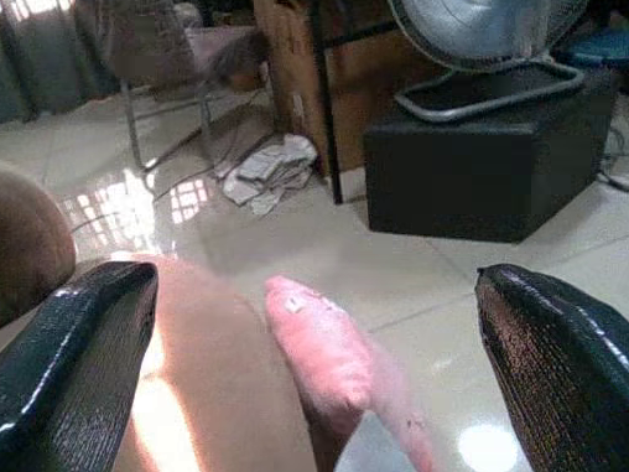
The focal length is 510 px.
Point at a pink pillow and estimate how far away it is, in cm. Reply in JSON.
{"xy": [346, 375], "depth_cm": 59.4}
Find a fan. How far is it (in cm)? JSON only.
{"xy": [484, 4], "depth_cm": 103.3}
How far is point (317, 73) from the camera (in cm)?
126.9
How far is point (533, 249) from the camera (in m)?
1.18
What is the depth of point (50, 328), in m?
0.07
